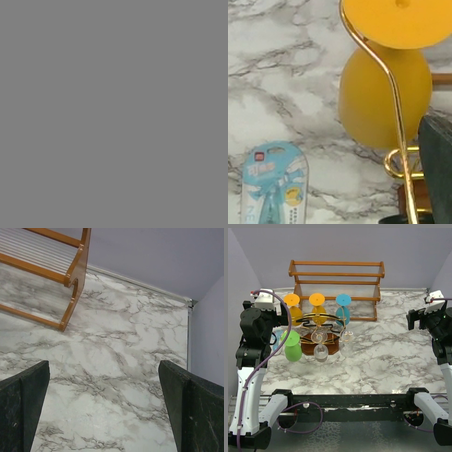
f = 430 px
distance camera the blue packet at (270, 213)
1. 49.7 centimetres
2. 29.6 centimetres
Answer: 1
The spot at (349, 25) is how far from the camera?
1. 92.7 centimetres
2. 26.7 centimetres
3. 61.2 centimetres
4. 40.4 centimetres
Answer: 2
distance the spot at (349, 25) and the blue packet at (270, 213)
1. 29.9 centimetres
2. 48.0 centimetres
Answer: 1
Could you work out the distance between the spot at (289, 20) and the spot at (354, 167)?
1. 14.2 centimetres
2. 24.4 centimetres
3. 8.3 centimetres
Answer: 2
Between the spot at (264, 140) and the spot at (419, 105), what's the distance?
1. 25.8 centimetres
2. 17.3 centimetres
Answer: 1
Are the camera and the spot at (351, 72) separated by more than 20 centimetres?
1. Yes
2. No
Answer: 1
